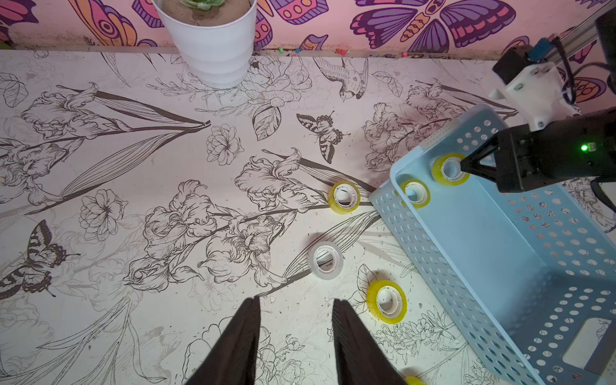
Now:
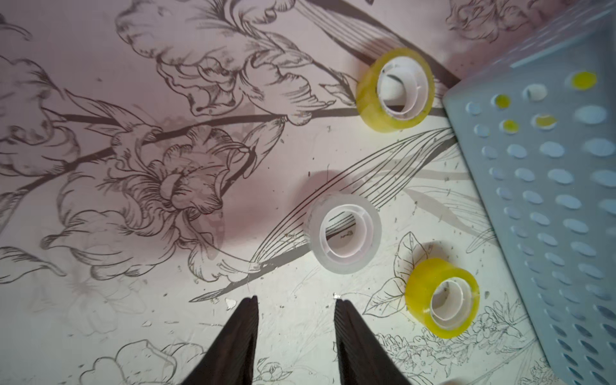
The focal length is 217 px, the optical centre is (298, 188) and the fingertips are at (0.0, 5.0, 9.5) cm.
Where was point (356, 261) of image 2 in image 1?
[335, 279]
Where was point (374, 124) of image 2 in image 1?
[336, 210]
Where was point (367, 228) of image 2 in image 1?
[338, 260]
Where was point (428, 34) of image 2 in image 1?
[358, 171]
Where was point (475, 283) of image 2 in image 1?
[402, 291]
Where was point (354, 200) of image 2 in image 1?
[330, 244]
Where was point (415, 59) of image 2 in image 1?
[348, 183]
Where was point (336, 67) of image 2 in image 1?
[317, 188]
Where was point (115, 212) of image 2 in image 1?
[226, 251]
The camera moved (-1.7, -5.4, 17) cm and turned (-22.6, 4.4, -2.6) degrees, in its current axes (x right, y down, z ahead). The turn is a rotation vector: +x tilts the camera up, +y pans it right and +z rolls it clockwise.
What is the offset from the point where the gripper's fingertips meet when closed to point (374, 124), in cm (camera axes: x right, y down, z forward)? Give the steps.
Match in image 1: (336, 210)
Lens distortion: small
Corrected for the turn = (336, 210) rotated by (22.6, -4.4, 2.6) degrees = (321, 124)
Disparity in x = 321 - 374 = -53 px
Pixels from centre = 321 - 298 = 23 px
Depth = (focal length · move right - pixels from centre · move ahead) / disparity = (217 · (-1.7) - 23 · 17) / (-53) = (-368.9 - 391) / (-53) = -759.9 / (-53) = 14.3 cm
Right of the camera ≈ 5.1 cm
Down from the camera ≈ -4.0 cm
Offset = (right, down, depth) - fingertips = (5.1, -4.0, 14.3) - (0.0, 5.0, 9.5) = (5.1, -9.0, 4.8) cm
Would closing now pinch that exact spot? no
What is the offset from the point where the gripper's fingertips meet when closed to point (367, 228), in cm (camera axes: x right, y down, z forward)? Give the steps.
Match in image 1: (338, 260)
Lens distortion: small, but non-square pixels can throw off triangulation
Depth by eye ≈ 13.7 cm
Right of the camera = (x - centre x) · depth / focal length = (367 - 298) · 13.7 / 217 = 4.4 cm
Down from the camera = (y - centre y) · depth / focal length = (228 - 188) · 13.7 / 217 = 2.5 cm
Offset = (right, down, depth) - fingertips = (4.4, 2.5, 13.7) - (0.0, 5.0, 9.5) = (4.4, -2.5, 4.2) cm
Would closing now pinch that exact spot? no
